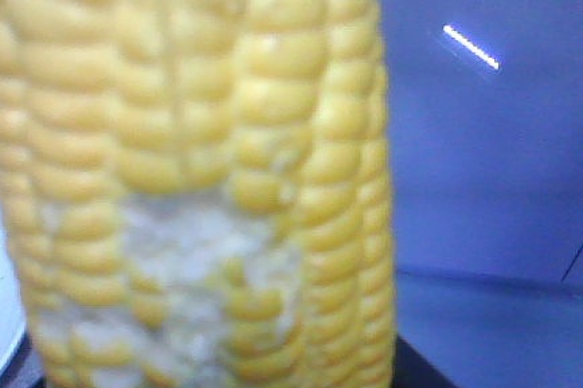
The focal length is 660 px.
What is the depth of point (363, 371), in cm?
8.3
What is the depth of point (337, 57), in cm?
6.9
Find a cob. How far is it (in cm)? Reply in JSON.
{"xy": [173, 74], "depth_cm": 6.4}
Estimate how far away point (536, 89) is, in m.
0.798
